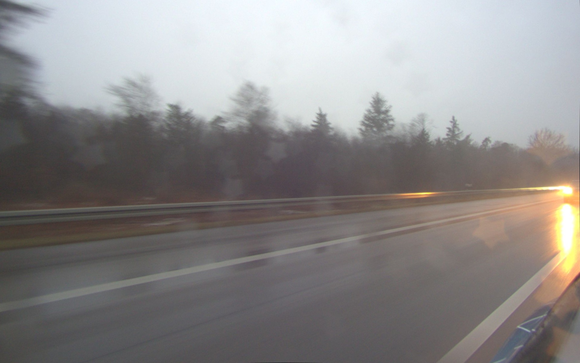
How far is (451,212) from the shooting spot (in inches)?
550

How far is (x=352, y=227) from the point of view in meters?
9.35

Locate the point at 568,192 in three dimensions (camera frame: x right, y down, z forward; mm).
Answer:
(21625, 1084, 22964)

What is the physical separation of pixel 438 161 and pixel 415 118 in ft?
65.0

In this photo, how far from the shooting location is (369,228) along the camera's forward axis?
926 cm

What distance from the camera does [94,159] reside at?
4538 centimetres

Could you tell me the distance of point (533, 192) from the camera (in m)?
37.3

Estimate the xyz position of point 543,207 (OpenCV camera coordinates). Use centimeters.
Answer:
(1425, 156, 1657)

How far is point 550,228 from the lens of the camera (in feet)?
30.5

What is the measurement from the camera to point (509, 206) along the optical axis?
17.2 metres

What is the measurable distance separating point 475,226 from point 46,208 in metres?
11.9

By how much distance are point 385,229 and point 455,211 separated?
7.50 metres

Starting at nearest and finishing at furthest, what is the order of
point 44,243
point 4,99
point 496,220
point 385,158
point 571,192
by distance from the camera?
point 44,243, point 496,220, point 4,99, point 571,192, point 385,158

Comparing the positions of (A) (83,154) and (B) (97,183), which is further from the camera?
(A) (83,154)

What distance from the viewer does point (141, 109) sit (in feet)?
169

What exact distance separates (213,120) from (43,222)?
240 feet

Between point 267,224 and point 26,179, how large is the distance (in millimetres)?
9598

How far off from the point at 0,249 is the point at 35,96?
2199cm

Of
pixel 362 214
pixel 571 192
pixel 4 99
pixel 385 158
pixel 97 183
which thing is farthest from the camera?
pixel 385 158

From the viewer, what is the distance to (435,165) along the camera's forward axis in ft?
148

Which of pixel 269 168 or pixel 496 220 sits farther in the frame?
pixel 269 168

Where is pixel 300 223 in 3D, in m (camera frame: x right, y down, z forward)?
(0.49, 1.47, 10.05)

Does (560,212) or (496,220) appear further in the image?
(560,212)
